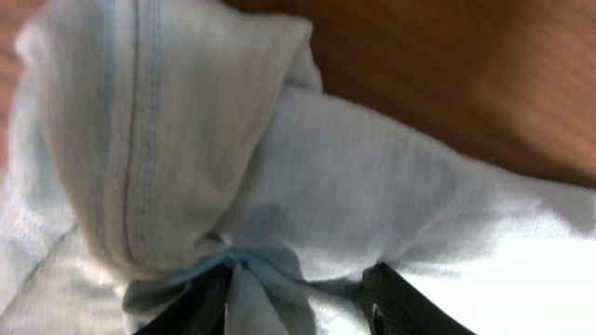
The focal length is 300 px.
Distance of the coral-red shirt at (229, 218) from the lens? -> I don't see a coral-red shirt.
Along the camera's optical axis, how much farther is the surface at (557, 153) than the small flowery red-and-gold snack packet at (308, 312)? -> I can't tell, because I don't see any small flowery red-and-gold snack packet.
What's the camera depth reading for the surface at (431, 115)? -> ~86 mm
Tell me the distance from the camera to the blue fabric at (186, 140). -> ~74 mm
